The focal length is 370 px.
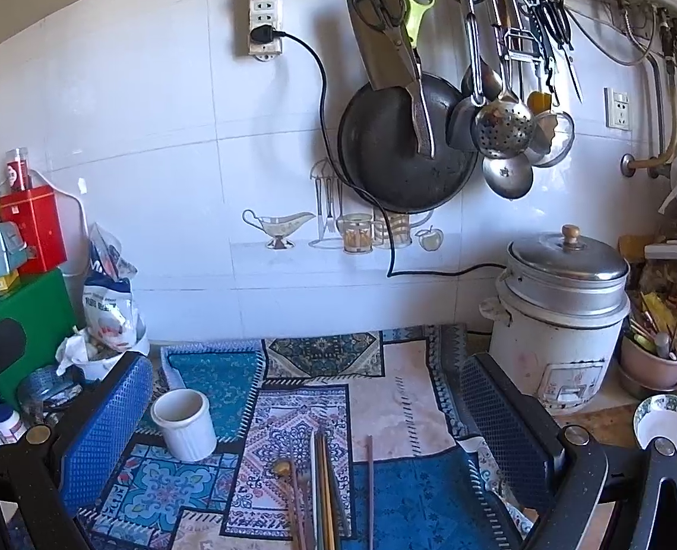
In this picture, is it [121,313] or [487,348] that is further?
[487,348]

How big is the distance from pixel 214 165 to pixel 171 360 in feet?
1.452

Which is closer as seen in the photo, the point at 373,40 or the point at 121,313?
the point at 373,40

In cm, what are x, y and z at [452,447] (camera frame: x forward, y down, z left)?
(50.9, 26.9, -18.1)

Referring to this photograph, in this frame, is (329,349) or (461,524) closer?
(461,524)

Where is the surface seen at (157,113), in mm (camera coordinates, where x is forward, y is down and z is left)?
(583, -305, 339)

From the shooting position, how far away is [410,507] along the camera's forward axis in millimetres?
423

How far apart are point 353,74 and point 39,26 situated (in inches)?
29.52

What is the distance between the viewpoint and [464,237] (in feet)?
2.207

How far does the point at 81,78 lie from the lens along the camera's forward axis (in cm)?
54.2

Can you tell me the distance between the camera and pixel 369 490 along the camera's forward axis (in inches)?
18.03

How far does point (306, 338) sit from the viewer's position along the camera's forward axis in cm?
75.0

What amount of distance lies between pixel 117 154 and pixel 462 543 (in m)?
0.879

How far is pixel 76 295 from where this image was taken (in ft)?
2.347

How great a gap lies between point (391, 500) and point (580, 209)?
25.86 inches

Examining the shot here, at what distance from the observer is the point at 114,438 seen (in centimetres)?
7.4

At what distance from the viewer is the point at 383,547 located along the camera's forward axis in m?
0.366

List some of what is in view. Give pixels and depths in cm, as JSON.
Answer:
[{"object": "white rice cooker", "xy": [562, 312], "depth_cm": 47.1}, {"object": "patterned mat", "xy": [404, 503], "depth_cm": 43.2}, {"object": "white ribbed ceramic cup", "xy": [186, 422], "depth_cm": 46.5}, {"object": "gold-bowled spoon", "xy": [281, 467], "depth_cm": 50.0}, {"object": "green box", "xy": [22, 312], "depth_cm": 52.4}, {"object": "pan", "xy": [404, 147], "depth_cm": 53.8}]
